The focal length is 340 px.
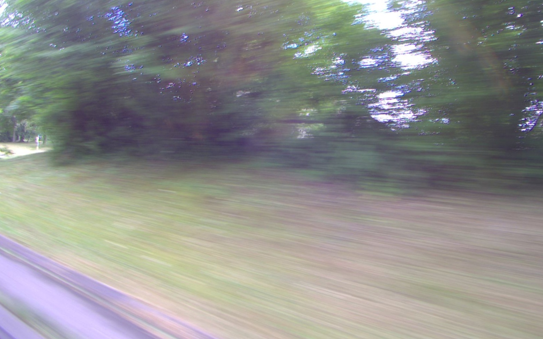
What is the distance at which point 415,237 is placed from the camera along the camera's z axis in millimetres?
4309

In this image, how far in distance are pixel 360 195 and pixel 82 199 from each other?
596 cm

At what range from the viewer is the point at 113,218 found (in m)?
6.38

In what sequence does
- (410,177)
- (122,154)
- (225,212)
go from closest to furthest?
(410,177), (225,212), (122,154)

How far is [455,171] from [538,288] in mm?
2027

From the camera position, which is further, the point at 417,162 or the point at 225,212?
the point at 225,212

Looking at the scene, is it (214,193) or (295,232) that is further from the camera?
(214,193)

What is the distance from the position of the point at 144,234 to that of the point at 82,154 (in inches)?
291

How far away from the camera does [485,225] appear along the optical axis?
421 centimetres

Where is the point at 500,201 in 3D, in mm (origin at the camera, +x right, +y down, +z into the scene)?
(3253, 430, 4660)

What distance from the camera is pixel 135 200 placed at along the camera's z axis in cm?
723

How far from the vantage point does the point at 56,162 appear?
37.3 ft

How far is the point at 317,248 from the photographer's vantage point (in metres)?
4.44

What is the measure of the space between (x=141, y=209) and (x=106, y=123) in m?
7.15

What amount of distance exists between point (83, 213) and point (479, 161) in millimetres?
7201

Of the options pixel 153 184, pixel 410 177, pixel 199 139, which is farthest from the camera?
pixel 199 139

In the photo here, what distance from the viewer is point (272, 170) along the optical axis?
7738mm

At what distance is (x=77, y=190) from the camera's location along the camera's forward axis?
8416 mm

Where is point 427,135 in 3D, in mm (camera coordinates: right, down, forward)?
(2652, -559, 5717)

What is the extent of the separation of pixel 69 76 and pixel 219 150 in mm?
4785

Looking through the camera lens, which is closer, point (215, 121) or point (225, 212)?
point (225, 212)

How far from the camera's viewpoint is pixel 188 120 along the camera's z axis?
9.77 meters

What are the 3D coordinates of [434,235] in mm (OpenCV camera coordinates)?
(2090, 815, 4228)
